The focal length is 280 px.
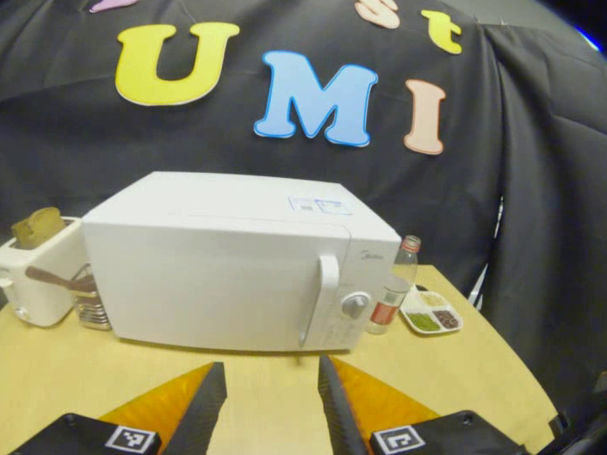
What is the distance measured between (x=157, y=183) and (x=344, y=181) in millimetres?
621

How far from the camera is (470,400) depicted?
34.0 centimetres

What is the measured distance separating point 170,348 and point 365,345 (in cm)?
36.8

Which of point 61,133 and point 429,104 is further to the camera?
point 429,104

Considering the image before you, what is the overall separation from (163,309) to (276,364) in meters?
0.217

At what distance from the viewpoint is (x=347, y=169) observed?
2.942 ft

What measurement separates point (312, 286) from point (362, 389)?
0.881 feet

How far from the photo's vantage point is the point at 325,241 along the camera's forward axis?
1.124 ft

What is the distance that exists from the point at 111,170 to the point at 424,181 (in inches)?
41.13

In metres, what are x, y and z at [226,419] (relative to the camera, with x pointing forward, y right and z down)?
(0.283, -0.100, 0.305)

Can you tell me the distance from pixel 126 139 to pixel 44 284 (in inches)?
19.81

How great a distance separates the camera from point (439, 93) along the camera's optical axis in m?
0.843

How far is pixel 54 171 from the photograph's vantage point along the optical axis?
1.758 ft

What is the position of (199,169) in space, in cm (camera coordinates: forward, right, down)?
(75.9, -30.4, -20.0)

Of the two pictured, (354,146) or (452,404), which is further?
(354,146)

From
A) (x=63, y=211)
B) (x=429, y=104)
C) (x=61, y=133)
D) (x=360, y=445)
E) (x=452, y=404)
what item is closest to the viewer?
(x=360, y=445)

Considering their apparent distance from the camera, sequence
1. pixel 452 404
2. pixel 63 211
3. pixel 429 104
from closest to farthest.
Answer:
pixel 452 404
pixel 63 211
pixel 429 104

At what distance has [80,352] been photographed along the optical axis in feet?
1.000

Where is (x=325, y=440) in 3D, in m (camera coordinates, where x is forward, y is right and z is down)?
(0.273, 0.045, 0.337)

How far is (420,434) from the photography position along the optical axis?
56 mm

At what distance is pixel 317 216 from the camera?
38.8 cm

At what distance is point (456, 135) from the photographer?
903mm

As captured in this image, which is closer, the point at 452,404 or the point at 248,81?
the point at 452,404
